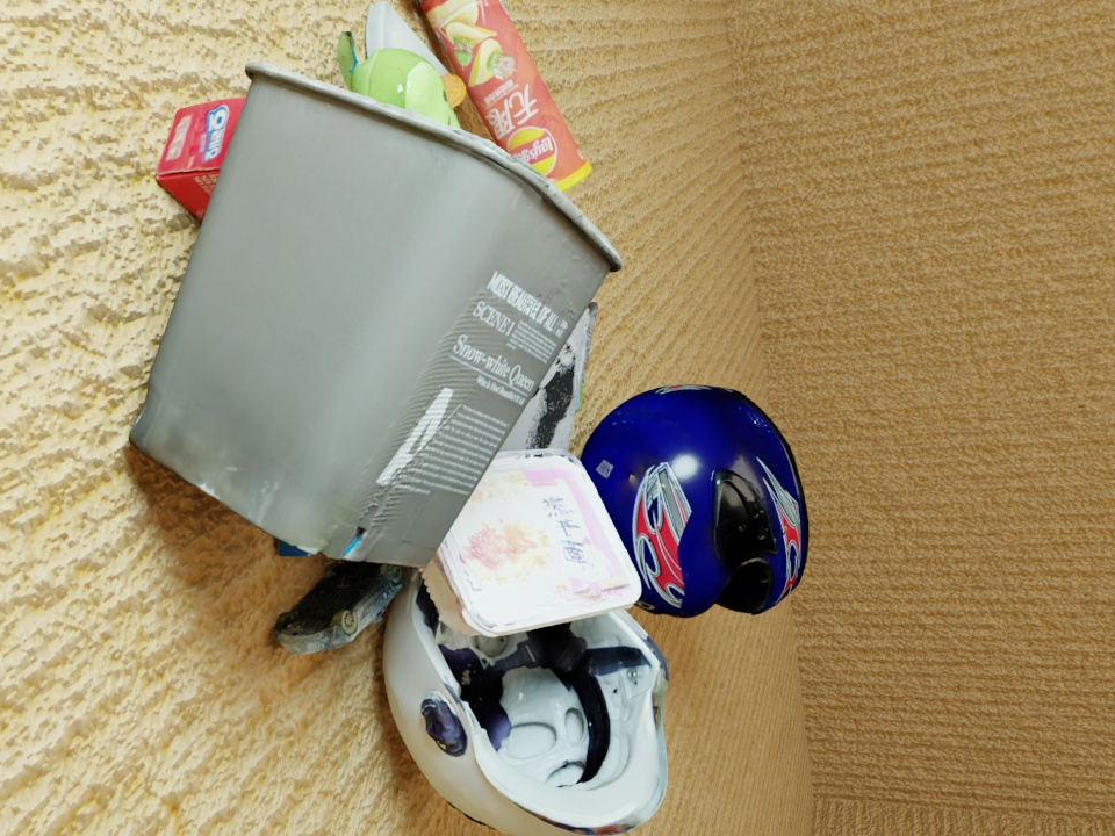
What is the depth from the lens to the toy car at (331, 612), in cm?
74.5
